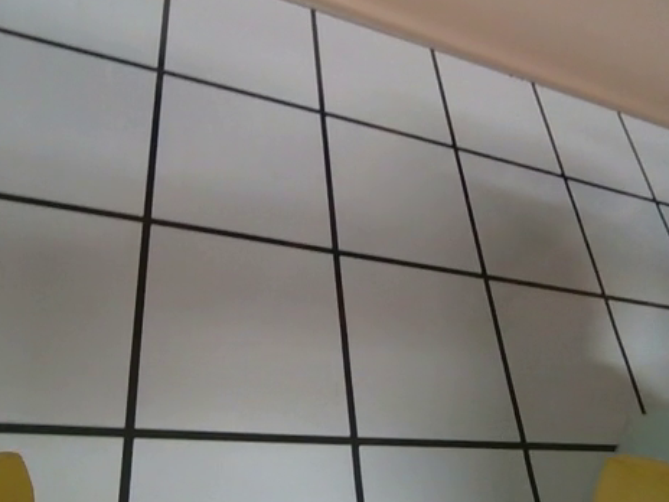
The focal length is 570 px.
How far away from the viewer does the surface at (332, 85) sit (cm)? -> roughly 37.6 cm
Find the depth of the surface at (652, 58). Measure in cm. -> roughly 52.0 cm
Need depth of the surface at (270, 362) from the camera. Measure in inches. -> roughly 10.2 in
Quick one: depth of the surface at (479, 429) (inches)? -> roughly 11.4 in
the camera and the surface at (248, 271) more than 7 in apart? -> yes
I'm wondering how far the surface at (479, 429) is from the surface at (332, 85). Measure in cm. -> roughly 22.8 cm
